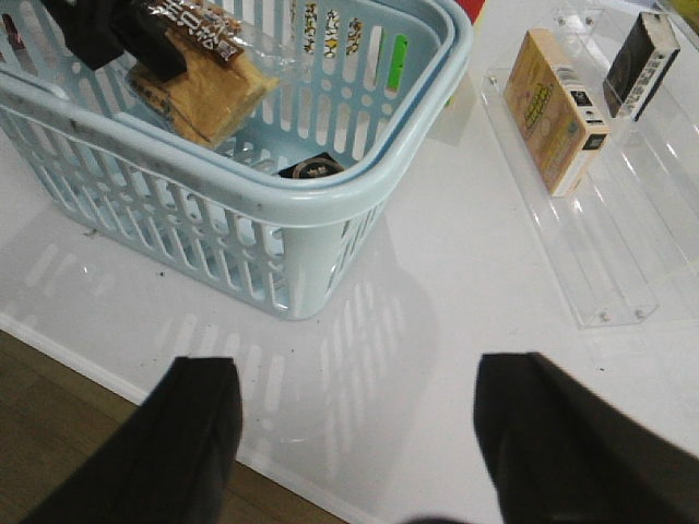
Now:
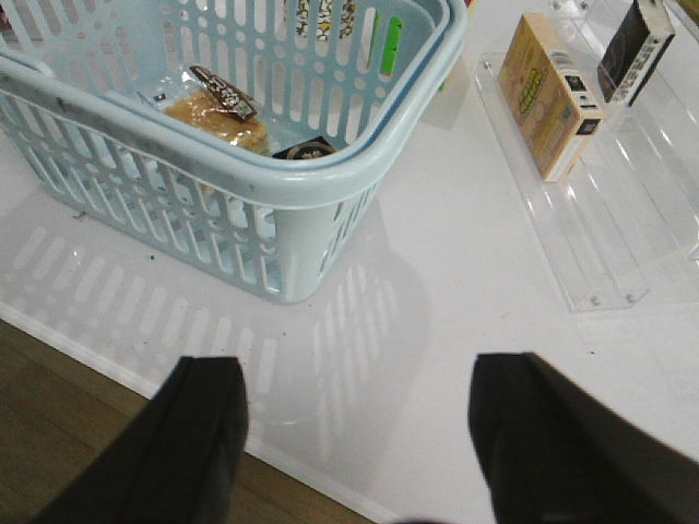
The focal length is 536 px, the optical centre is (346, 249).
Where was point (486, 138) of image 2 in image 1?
[493, 153]
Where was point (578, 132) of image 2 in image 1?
[584, 147]
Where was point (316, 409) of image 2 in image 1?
[324, 427]
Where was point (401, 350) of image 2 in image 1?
[409, 367]
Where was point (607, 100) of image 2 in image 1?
[613, 116]
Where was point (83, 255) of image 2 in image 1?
[93, 272]
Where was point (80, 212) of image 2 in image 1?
[91, 229]
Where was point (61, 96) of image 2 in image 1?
[74, 118]
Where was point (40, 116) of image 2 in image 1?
[53, 136]
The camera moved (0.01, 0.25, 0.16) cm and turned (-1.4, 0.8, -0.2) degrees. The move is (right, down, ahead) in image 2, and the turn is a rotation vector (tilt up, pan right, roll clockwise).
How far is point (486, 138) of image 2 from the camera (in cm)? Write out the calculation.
Same point in image 1: (493, 153)
Lens distortion: small
Without the rotation = (493, 153) rotated by (1.4, -0.8, 0.2) degrees = (486, 140)
Parallax in y = 140 - 138 = 2 px, too small to triangulate
Depth by eye ≈ 55.9 cm
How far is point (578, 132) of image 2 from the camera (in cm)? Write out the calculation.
Same point in image 1: (584, 147)
Lens distortion: small
Without the rotation = (584, 147) rotated by (1.4, -0.8, 0.2) degrees = (577, 135)
Parallax in y = 135 - 132 = 3 px, too small to triangulate
Depth by eye ≈ 47.0 cm
